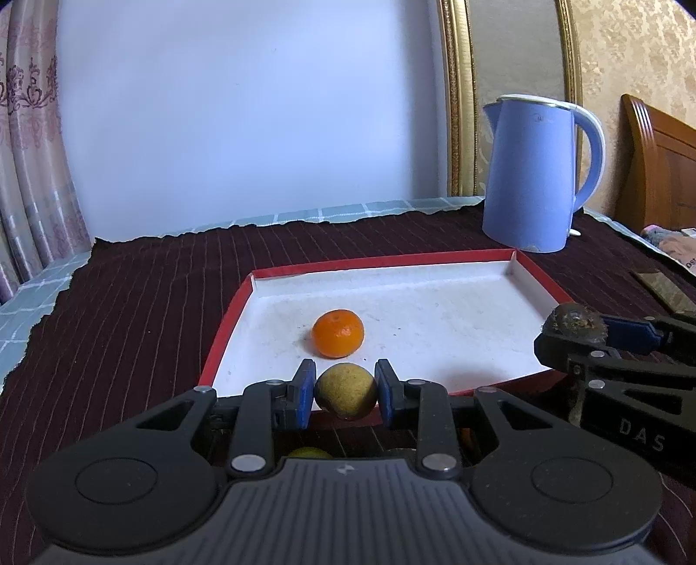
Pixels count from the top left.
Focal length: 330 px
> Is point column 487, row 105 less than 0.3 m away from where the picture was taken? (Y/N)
N
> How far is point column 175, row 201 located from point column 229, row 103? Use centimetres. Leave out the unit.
34.4
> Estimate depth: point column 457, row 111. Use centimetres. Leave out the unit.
65.5
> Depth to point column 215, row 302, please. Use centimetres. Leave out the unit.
36.7
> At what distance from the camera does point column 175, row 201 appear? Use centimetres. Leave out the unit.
88.2
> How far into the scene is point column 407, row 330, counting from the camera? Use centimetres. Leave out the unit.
29.8
